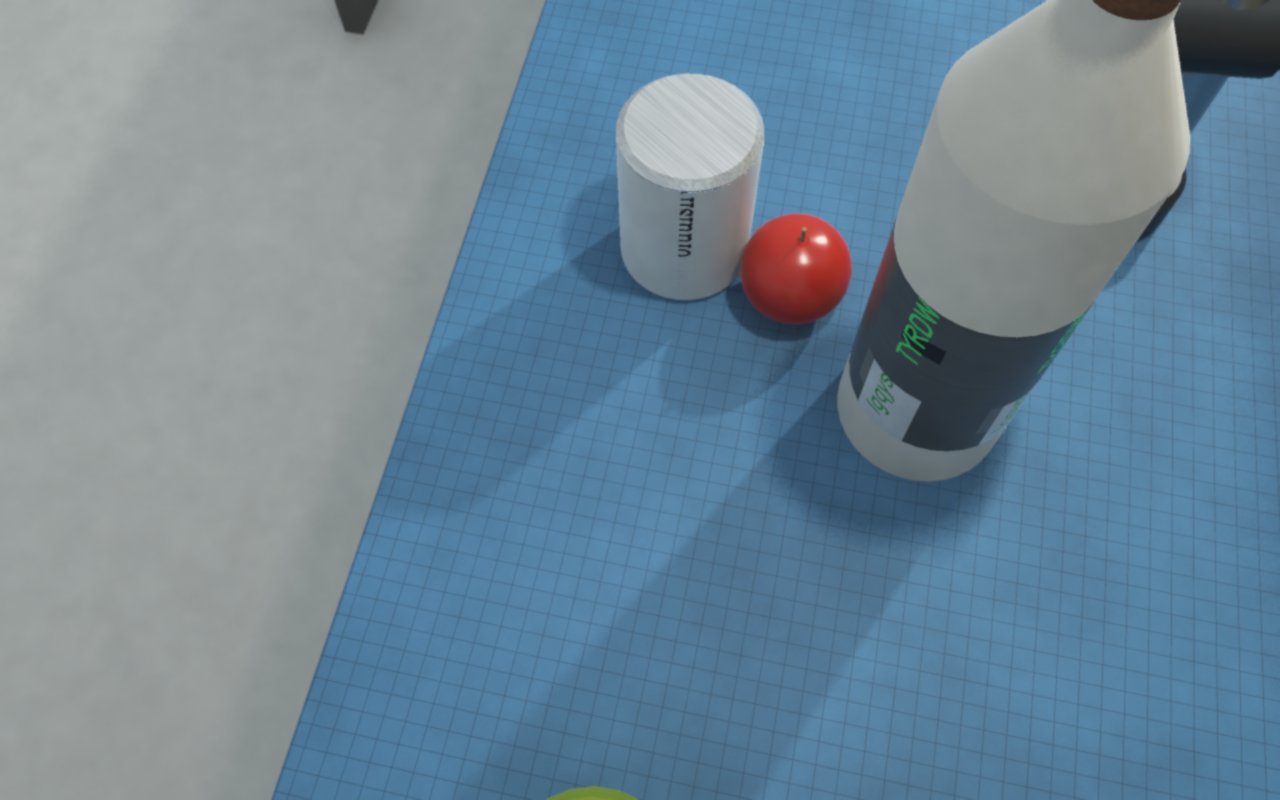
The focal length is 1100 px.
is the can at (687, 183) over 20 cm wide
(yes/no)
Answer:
No
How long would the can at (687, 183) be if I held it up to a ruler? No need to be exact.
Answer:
Approx. 12 cm
